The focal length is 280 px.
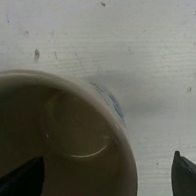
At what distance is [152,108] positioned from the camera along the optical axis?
242 mm

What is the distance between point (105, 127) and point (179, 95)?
0.070 metres

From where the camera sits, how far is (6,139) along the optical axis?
167 millimetres

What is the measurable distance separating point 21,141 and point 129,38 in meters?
0.121

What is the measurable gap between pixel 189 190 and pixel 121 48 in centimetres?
15.3

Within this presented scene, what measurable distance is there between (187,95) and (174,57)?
0.034 meters

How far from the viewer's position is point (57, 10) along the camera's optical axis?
24.2 centimetres

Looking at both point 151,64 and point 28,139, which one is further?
point 151,64

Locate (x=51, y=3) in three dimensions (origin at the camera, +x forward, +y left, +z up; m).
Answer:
(0.242, 0.038, 0.077)

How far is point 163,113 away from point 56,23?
4.64 inches

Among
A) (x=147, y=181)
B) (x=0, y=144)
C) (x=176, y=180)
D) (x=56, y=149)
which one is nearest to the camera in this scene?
(x=176, y=180)

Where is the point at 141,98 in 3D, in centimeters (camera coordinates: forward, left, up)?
(24.2, -3.8, -0.1)

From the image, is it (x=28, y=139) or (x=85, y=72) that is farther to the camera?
(x=85, y=72)

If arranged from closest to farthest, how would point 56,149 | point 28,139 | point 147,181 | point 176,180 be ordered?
point 176,180 < point 28,139 < point 56,149 < point 147,181

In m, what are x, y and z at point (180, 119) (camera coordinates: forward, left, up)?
(0.240, -0.072, -0.019)

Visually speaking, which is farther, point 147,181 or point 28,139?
point 147,181

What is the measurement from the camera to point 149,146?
245 mm

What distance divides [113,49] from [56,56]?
0.158ft

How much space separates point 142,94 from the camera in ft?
0.792

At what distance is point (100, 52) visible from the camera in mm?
242

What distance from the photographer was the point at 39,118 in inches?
8.50

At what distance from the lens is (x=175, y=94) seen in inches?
9.37

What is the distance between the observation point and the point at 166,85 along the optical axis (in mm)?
238
